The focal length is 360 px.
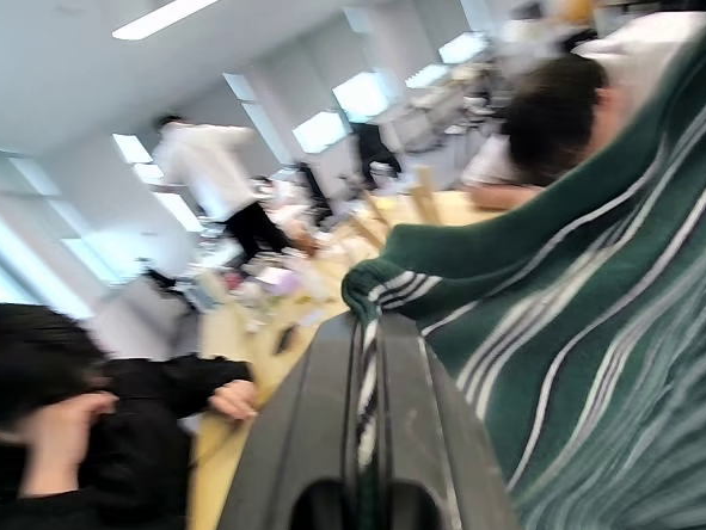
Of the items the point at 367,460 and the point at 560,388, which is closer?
the point at 367,460

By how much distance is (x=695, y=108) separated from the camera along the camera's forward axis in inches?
4.72

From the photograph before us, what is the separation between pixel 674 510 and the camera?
13.2cm

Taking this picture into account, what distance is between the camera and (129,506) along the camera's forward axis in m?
0.571

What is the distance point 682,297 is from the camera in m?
0.118

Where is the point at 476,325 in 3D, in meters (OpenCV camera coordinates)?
(0.037, 0.018, 0.108)

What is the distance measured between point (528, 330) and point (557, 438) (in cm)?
3.8

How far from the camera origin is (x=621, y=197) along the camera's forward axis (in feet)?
0.385

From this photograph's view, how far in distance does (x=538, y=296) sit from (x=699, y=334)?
0.078m

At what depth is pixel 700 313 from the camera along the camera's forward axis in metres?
0.129

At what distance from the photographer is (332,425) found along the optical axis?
60 mm

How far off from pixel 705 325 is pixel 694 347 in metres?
0.011

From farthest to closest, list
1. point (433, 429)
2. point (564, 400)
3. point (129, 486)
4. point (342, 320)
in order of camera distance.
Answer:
1. point (129, 486)
2. point (564, 400)
3. point (342, 320)
4. point (433, 429)

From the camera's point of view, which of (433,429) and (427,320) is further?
(427,320)

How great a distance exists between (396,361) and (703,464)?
0.498ft

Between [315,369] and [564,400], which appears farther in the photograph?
[564,400]

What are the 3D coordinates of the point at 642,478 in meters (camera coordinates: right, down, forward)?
(0.116, 0.085, 0.139)

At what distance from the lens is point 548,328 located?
4.49 inches

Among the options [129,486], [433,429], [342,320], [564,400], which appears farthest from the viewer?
[129,486]

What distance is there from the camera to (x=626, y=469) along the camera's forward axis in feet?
0.459

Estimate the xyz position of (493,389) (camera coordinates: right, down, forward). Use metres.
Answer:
(0.043, 0.038, 0.109)

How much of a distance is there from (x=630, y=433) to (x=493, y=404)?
51 millimetres

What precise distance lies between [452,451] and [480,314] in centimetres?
5.9
